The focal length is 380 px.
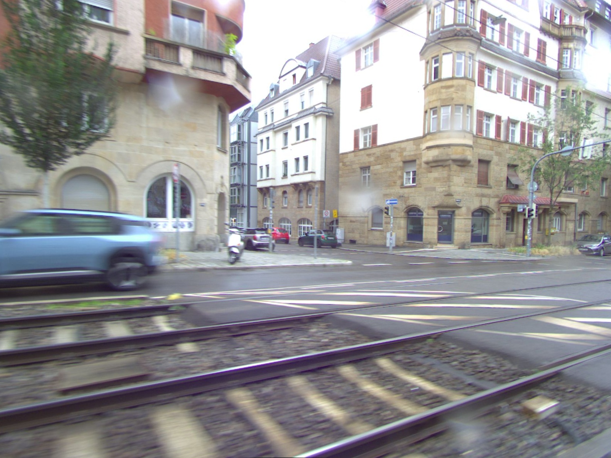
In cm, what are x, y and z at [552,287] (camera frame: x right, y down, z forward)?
(594, 137, 937)

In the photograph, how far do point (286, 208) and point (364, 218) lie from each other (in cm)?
1261

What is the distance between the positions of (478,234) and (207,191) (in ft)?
68.8

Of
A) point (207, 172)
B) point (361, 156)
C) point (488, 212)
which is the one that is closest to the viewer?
point (207, 172)

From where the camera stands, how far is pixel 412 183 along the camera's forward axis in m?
27.5

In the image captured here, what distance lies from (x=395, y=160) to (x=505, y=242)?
34.3ft

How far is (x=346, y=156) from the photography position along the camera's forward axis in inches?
1321

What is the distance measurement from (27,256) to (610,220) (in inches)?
1977

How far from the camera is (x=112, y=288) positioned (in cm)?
722

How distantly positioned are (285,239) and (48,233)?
2959 centimetres

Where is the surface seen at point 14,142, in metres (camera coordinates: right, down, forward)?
(-7.84, -2.25, 9.77)

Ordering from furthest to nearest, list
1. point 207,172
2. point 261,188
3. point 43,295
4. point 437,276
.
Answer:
point 261,188 → point 207,172 → point 437,276 → point 43,295

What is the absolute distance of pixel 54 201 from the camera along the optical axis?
13171mm

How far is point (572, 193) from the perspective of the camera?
111 ft

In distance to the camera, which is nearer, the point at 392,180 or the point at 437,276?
the point at 437,276

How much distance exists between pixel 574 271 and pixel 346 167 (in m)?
21.8

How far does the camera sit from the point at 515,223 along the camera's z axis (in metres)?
29.9

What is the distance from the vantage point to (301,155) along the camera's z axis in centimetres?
3886

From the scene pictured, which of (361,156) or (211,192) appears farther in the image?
(361,156)

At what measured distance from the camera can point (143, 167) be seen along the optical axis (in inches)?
573

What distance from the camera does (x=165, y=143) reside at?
15.0 meters

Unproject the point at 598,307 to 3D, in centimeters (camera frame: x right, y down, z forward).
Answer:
(529, 137, 706)

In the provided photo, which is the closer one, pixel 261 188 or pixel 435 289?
pixel 435 289
